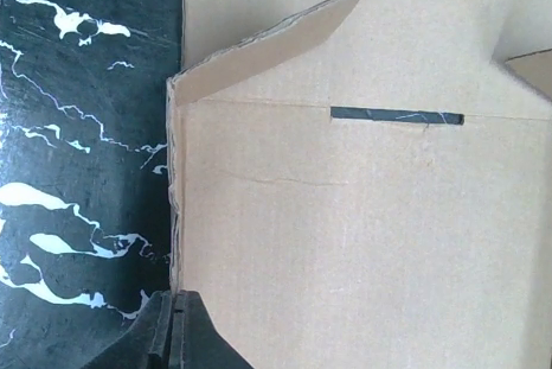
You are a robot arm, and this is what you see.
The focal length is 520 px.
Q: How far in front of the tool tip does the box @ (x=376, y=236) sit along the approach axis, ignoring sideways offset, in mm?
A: Around 54 millimetres forward.
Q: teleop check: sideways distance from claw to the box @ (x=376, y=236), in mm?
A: About 81 millimetres to the right, I think.
